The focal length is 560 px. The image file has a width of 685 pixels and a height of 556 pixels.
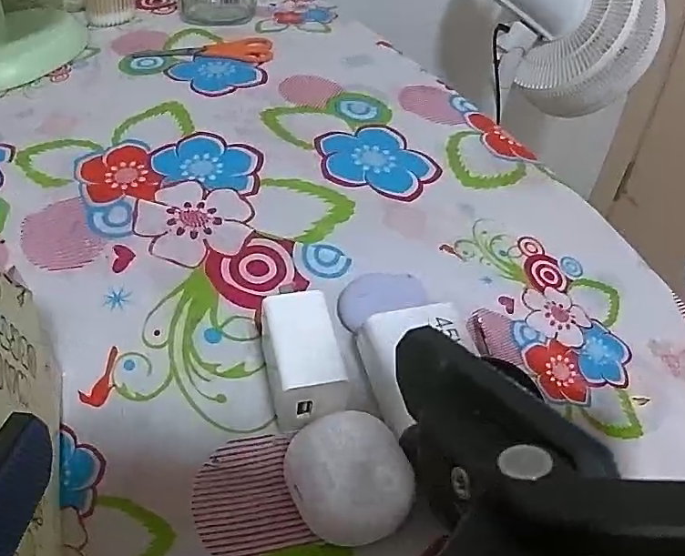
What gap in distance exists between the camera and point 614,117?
1.23 meters

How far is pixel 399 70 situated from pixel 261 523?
397mm

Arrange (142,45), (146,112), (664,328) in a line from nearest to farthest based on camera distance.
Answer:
1. (664,328)
2. (146,112)
3. (142,45)

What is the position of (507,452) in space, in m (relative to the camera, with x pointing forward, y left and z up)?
(0.067, -0.022, -0.022)

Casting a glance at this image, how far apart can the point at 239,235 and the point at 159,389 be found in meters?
0.10

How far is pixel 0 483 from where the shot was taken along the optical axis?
0.08m

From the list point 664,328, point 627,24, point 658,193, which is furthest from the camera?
point 658,193

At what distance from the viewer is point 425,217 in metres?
0.33

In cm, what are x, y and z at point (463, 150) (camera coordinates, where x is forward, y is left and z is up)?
(39.1, -8.9, 9.0)

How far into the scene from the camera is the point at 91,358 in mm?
239

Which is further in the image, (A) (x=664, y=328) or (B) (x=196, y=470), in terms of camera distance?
(A) (x=664, y=328)

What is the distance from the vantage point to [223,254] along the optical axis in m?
0.29

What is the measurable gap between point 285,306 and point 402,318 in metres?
0.05

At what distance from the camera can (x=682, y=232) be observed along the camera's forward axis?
115.6 centimetres

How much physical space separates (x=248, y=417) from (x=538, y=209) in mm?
233

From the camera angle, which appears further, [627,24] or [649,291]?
[627,24]

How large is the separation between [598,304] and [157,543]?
10.21 inches

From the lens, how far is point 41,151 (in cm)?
34.5

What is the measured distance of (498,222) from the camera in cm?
34.0

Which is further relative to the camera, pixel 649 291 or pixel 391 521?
pixel 649 291

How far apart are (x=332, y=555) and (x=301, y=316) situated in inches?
3.78

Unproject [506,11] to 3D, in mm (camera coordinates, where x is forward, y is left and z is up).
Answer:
(708, -246, 370)

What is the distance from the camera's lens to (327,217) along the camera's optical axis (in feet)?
1.06
